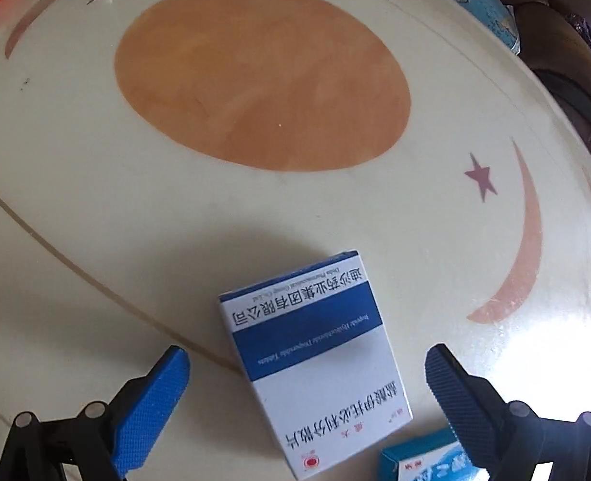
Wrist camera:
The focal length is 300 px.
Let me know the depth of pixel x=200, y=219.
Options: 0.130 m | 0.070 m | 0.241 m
0.130 m
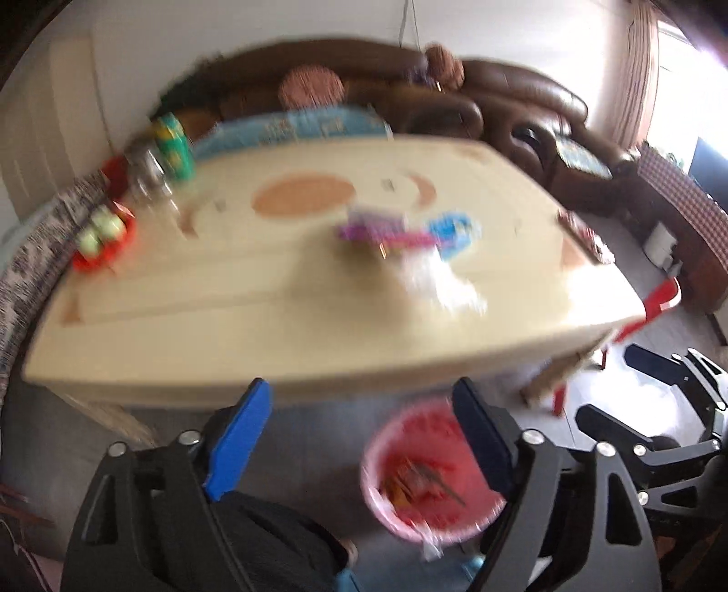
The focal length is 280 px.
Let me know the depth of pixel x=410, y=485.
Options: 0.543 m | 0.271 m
0.543 m
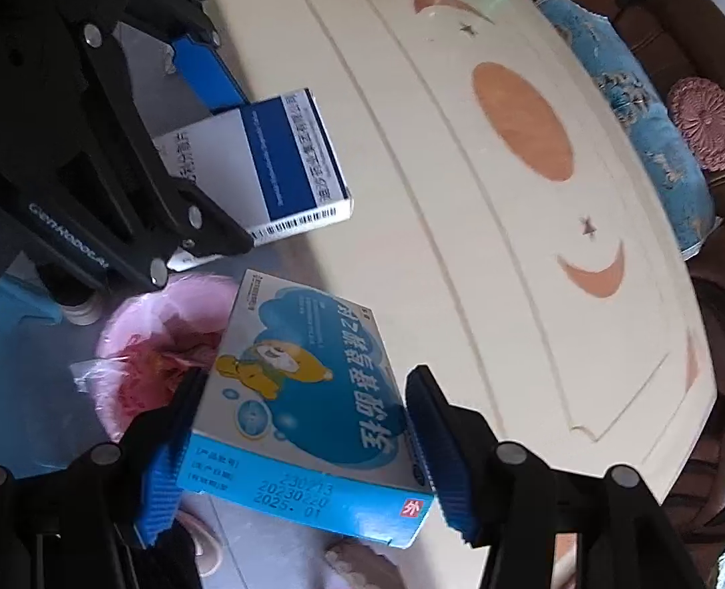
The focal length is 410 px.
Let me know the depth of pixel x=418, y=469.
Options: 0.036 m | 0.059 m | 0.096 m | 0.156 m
0.096 m
